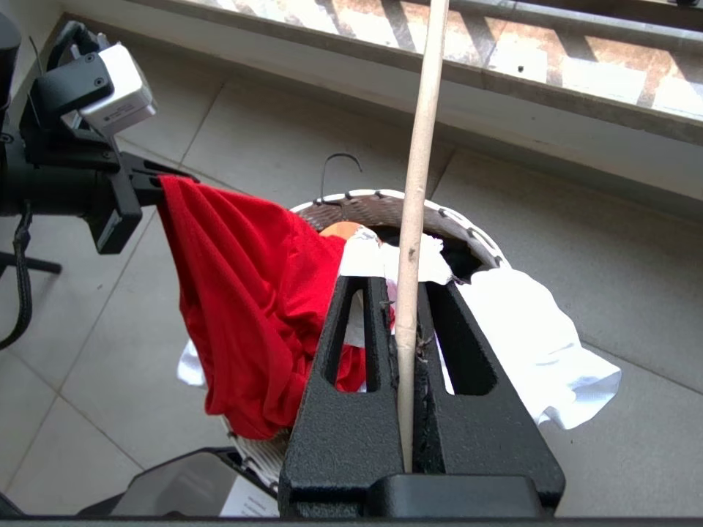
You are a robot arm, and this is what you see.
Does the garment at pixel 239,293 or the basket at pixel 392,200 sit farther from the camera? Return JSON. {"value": "basket"}
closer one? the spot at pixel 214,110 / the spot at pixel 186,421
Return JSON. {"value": "spot at pixel 186,421"}
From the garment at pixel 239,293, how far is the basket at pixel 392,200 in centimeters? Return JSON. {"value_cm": 21.8}
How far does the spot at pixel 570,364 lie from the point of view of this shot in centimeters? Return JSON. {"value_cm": 37.5}
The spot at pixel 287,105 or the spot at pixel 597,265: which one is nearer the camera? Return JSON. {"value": "spot at pixel 597,265"}
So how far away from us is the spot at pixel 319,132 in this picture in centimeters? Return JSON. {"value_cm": 96.6}
